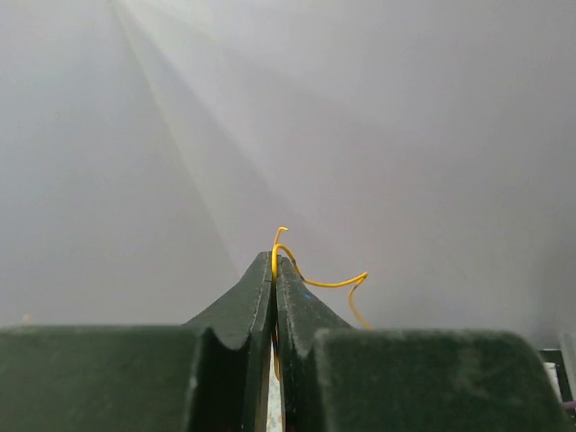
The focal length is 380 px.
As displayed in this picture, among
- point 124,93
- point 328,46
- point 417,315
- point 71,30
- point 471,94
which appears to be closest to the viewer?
point 471,94

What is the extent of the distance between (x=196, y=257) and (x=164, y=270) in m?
0.107

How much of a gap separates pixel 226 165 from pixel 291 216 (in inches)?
7.36

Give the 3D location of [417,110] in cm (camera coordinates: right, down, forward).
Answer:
(21.1, -17.2, 61.7)

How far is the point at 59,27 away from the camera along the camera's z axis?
0.689 m

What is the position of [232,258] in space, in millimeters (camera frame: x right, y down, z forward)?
(-153, 116, 1031)

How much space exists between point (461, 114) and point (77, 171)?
0.676 m

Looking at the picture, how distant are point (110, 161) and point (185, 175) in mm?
207

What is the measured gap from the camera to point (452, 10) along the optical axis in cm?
52.6

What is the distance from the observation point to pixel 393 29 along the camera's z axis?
22.34 inches

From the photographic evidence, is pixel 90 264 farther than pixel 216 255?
No

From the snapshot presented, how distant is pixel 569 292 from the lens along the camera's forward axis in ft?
2.296

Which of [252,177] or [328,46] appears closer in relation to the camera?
[328,46]

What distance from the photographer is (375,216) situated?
29.99 inches

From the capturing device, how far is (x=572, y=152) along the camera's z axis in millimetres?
569

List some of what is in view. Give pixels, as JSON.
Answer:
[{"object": "cable", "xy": [320, 283]}]

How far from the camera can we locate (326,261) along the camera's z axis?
878 mm

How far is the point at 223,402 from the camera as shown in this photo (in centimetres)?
4.1
